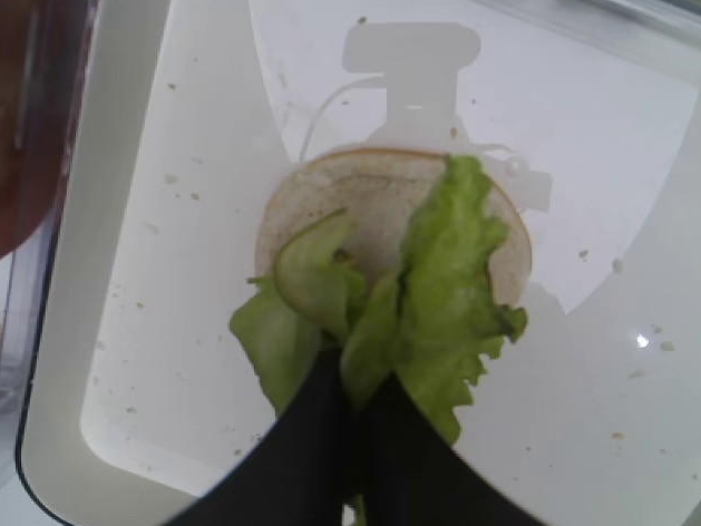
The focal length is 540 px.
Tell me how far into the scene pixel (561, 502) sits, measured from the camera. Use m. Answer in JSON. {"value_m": 0.213}
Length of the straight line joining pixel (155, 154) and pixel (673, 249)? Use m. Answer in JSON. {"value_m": 0.171}
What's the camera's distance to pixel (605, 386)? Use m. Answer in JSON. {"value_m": 0.194}
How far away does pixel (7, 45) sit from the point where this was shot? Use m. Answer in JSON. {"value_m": 0.137}
